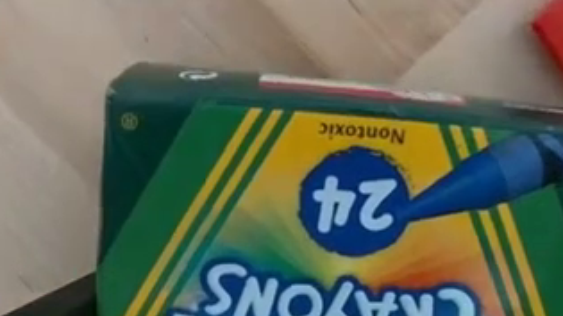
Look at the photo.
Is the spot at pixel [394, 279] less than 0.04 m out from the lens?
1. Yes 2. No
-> 2. No
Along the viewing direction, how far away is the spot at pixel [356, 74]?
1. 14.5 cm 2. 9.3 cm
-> 2. 9.3 cm
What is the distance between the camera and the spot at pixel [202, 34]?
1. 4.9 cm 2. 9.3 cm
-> 2. 9.3 cm
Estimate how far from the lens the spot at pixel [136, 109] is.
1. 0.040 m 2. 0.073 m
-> 2. 0.073 m
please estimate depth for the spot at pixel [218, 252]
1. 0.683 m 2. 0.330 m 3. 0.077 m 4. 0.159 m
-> 3. 0.077 m
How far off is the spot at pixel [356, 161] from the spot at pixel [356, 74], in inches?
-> 0.9 in.
